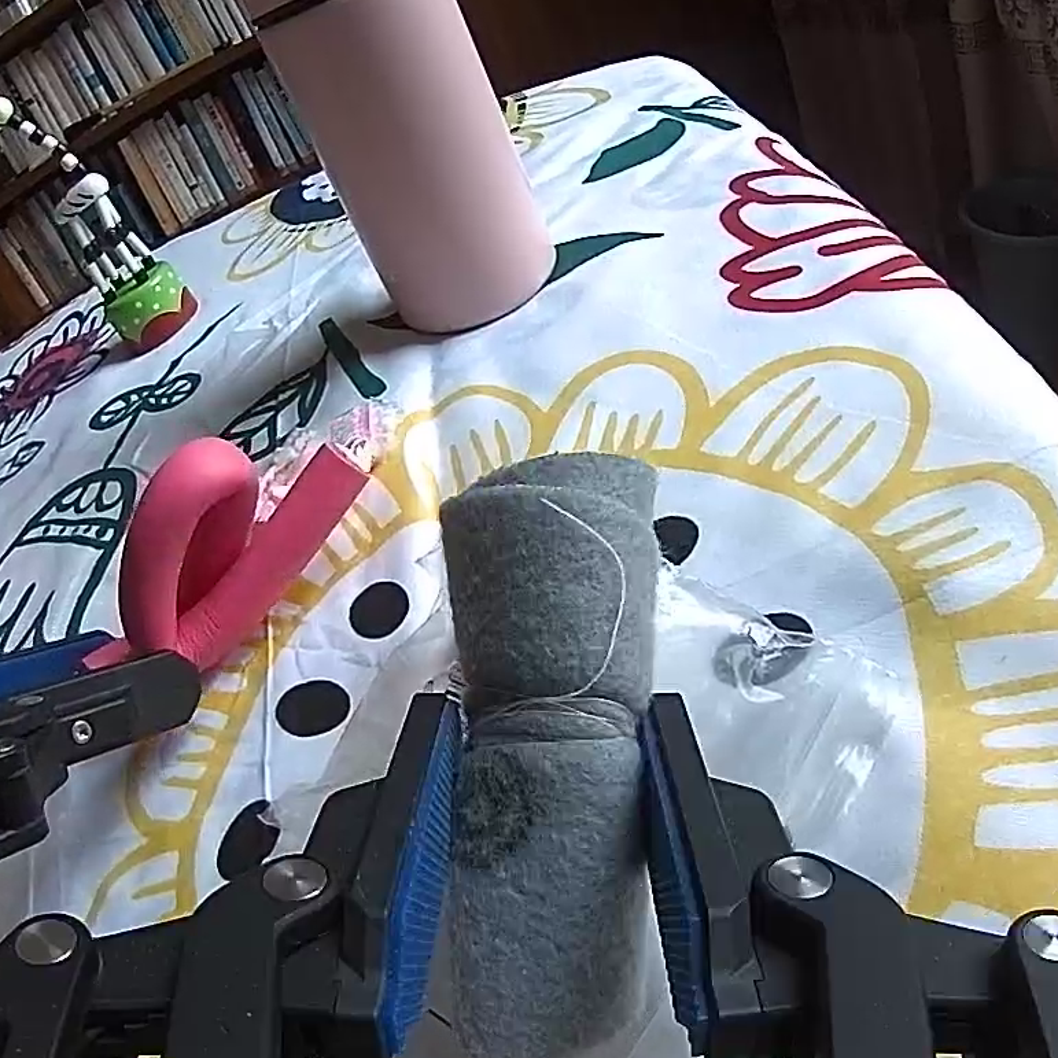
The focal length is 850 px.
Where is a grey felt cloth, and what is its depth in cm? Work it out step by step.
Location: (552, 636)
Edge pixels: (462, 761), (639, 758)
Apparent size = sqrt((639 - 462)**2 + (761 - 758)**2) = 177 px
Physical size ~ 2.4 cm
Distance = focal length * physical size / apparent size = 850 * 2.4 / 177 = 11.5 cm
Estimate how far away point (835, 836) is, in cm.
12.5
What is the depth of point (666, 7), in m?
1.461
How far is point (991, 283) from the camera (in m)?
1.117
